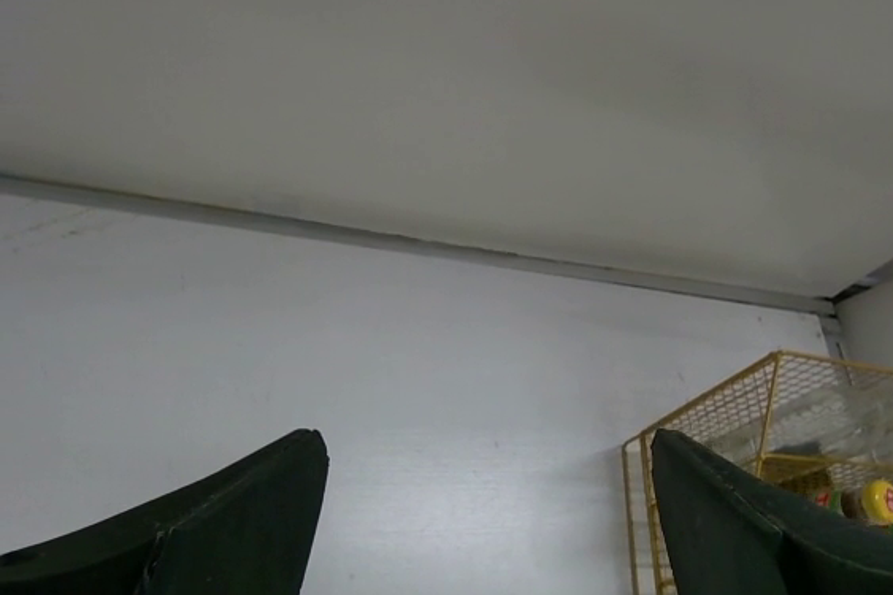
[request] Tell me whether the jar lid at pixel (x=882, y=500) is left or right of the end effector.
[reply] right
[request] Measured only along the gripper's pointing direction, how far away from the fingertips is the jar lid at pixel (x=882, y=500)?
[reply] approx. 0.14 meters
